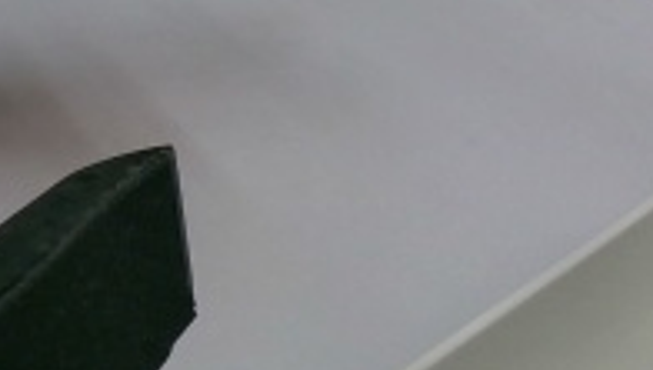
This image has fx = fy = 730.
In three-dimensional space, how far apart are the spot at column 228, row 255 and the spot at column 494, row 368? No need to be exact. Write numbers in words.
seven inches
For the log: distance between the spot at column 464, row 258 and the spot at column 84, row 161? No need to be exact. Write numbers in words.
seven inches
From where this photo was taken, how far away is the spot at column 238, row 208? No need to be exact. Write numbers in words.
thirteen inches
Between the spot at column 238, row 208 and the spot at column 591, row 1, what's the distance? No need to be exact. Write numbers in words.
eleven inches
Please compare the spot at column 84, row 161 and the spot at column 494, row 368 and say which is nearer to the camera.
the spot at column 494, row 368
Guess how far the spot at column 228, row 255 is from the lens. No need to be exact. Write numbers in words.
twelve inches
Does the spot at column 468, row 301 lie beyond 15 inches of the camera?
no
